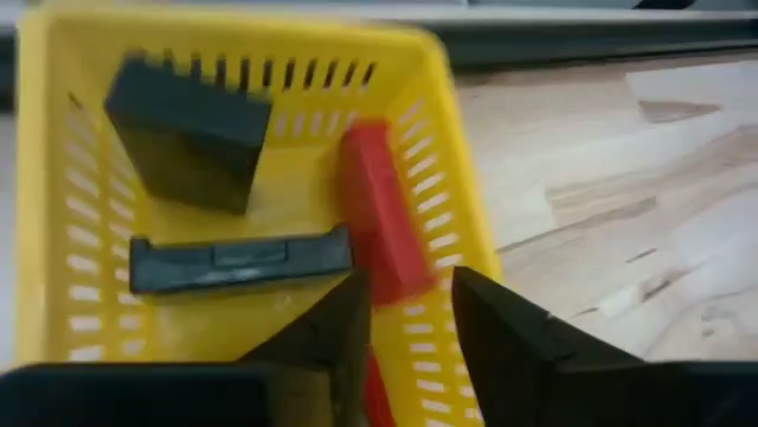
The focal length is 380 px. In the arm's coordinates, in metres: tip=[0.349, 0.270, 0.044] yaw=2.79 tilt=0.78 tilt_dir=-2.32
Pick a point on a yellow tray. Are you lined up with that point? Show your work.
Yellow tray: pixel (85, 203)
Spot straight below the gripper: (397, 291)
Gap right in the picture ≈ -0.087 m
Gap up in the picture ≈ 0.017 m
Picture right, in the arm's axes = (cos(yaw), sin(yaw)) = (cos(2.79), sin(2.79)) = (-0.939, 0.344)
Picture up, in the arm's axes = (-sin(yaw), cos(yaw)) = (-0.344, -0.939)
Move = gap right × picture right + gap up × picture up = -0.087 × (-0.939, 0.344) + 0.017 × (-0.344, -0.939) = (0.076, -0.046) m
New position = tip + move = (0.349, 0.270) + (0.076, -0.046) = (0.425, 0.224) m
Length of the move = √(0.076² + (-0.046)²) = 0.089 m
Lined up (within 0.02 m)? 0.089 ≥ 0.02, so no
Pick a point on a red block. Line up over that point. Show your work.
Red block: pixel (387, 254)
Spot straight below the gripper: (397, 291)
Gap right in the picture ≈ -0.003 m
Gap up in the picture ≈ 0.013 m
Picture right, in the arm's axes = (cos(yaw), sin(yaw)) = (cos(2.79), sin(2.79)) = (-0.939, 0.344)
Picture up, in the arm's axes = (-sin(yaw), cos(yaw)) = (-0.344, -0.939)
Move = gap right × picture right + gap up × picture up = -0.003 × (-0.939, 0.344) + 0.013 × (-0.344, -0.939) = (-0.002, -0.013) m
New position = tip + move = (0.349, 0.270) + (-0.002, -0.013) = (0.347, 0.257) m
Length of the move = √((-0.002)² + (-0.013)²) = 0.013 m
Lined up already (within 0.02 m)? 0.013 < 0.02, so yes
